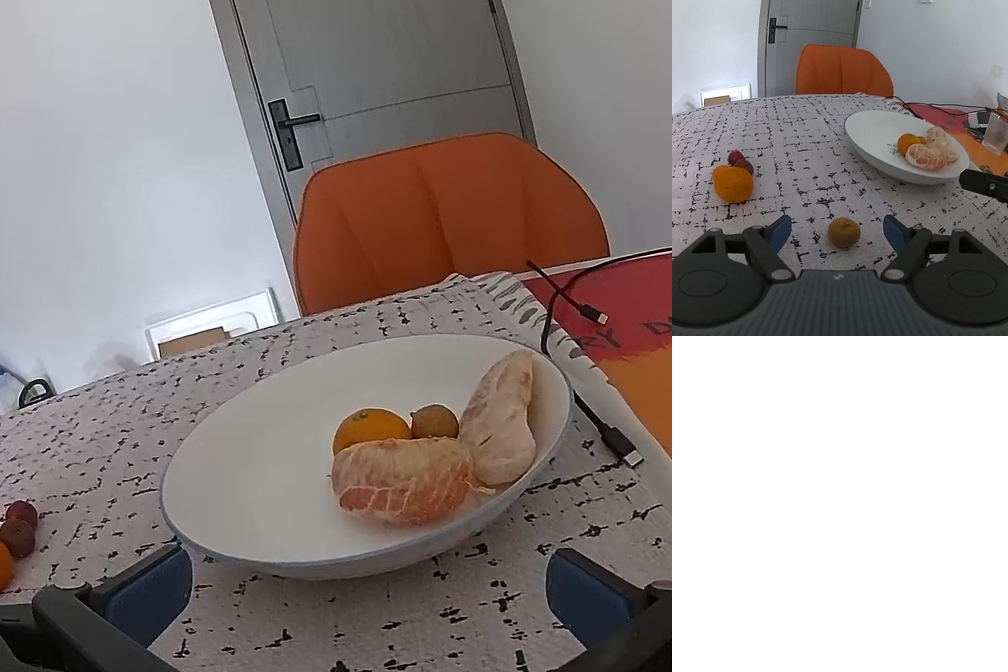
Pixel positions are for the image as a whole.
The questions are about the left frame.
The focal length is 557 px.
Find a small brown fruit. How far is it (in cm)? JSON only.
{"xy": [434, 422], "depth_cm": 27.6}
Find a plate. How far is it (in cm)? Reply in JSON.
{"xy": [247, 478], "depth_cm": 30.2}
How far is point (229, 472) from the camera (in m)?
0.30
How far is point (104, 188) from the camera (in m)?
1.60
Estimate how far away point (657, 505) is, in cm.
21.2
